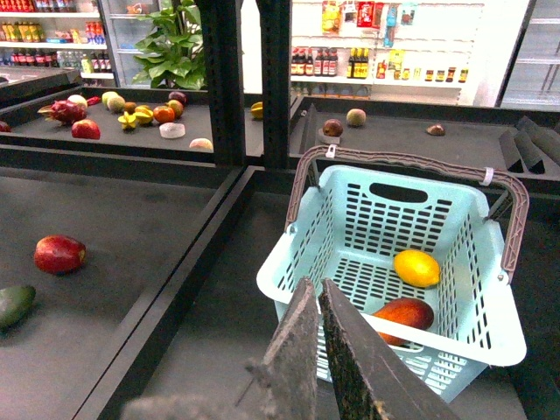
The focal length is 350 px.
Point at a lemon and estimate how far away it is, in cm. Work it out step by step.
Location: (416, 269)
Opposite edges: (395, 268), (439, 268)
Size in pixels = 439 - 395 = 44 px
Actual size ≈ 7.9 cm
Distance = focal length * actual size / size in pixels = 350 * 7.9 / 44 = 62.8 cm
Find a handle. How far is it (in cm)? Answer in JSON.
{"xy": [502, 178], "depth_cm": 41.7}
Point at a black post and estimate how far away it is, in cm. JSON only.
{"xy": [275, 83], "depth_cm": 89.2}
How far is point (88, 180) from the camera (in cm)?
106.7
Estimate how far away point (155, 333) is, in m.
0.522
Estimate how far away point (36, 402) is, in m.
0.477
